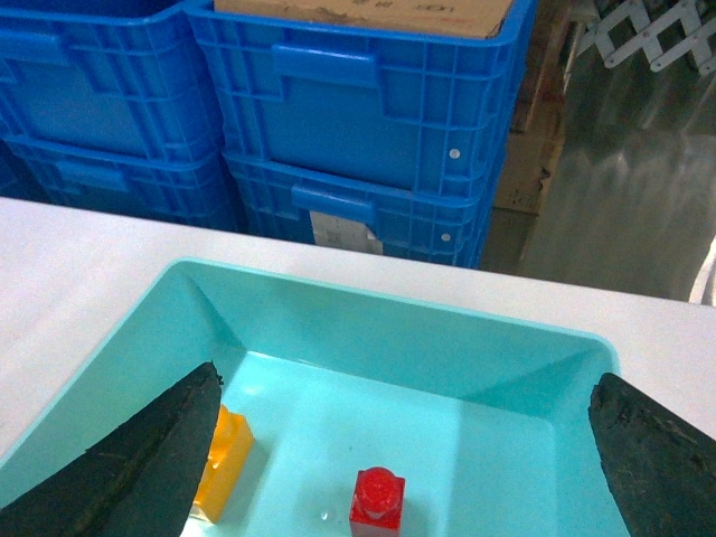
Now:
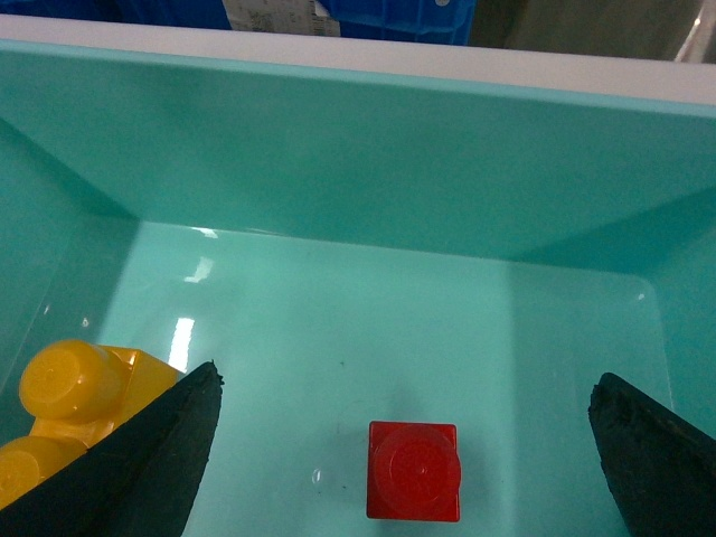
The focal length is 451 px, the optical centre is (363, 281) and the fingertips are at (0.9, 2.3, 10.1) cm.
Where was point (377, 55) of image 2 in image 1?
[397, 274]
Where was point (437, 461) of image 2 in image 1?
[388, 483]
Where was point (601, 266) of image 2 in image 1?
[518, 410]
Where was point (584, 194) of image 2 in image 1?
[497, 361]
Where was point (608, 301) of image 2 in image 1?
[522, 431]
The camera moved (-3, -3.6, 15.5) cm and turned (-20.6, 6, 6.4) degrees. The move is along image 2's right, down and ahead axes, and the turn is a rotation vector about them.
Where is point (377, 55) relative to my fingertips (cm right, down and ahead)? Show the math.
In image 1: (397, 274)
Lens distortion: too large to triangulate
Estimated depth ≈ 29.3 cm
Right of the camera = (x − centre x) × depth / focal length = (377 − 363) × 29.3 / 451 = 0.9 cm
Down from the camera = (y − centre y) × depth / focal length = (55 − 281) × 29.3 / 451 = -14.7 cm
Offset = (right, down, depth) − fingertips = (0.9, -14.7, 29.3) − (0.9, 2.3, 10.1) = (0.0, -17.0, 19.2) cm
If I closed now, would that point be between the fingertips? no
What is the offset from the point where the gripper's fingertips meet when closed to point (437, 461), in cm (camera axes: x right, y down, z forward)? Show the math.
In image 1: (388, 483)
Lens distortion: small
Corrected for the turn = (388, 483) rotated by (20.6, -6, -6.4) degrees = (352, 308)
Parallax in y = 308 − 461 = -153 px
Pixels from centre = 308 − 281 = 27 px
Depth = (focal length × move down − pixels from centre × move ahead) / parallax = (451 × (-3.6) − 27 × 15.5) / (-153) = (-1623.6 − 418.5) / (-153) = -2042.1 / (-153) = 13.3 cm
Right of the camera = (x − centre x) × depth / focal length = (437 − 363) × 13.3 / 451 = 2.2 cm
Down from the camera = (y − centre y) × depth / focal length = (461 − 281) × 13.3 / 451 = 5.3 cm
Offset = (right, down, depth) − fingertips = (2.2, 5.3, 13.3) − (0.9, 2.3, 10.1) = (1.3, 3.0, 3.2) cm
If I closed now, would that point be between the fingertips? no
